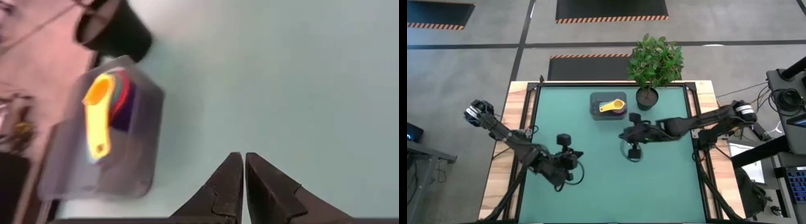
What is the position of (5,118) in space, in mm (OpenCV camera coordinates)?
(-2015, 66, 2883)

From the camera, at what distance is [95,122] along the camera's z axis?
0.375 meters

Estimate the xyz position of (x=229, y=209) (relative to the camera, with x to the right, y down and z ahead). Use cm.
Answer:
(0.7, 2.3, 6.1)

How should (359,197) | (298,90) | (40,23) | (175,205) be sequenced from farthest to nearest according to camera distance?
(40,23), (175,205), (298,90), (359,197)

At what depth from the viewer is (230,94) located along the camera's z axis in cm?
34.7

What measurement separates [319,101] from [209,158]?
14.4 centimetres

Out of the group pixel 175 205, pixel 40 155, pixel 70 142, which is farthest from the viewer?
pixel 40 155

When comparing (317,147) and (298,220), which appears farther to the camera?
(317,147)

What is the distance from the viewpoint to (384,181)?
0.210 m

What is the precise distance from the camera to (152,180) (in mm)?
365

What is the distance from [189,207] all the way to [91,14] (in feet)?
1.549

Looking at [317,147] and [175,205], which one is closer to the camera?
[317,147]

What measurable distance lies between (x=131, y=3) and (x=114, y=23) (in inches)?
8.75

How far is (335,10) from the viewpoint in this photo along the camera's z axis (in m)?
0.304

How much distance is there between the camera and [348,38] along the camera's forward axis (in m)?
0.280

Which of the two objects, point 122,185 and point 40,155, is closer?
point 122,185

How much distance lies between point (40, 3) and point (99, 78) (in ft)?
16.382

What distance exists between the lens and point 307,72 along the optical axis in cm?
29.3

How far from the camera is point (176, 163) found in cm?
35.2

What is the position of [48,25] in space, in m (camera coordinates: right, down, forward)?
(-2.121, -1.225, 3.870)

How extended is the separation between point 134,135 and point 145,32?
0.228 meters

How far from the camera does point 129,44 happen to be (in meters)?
0.474

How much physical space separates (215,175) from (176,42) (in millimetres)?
410
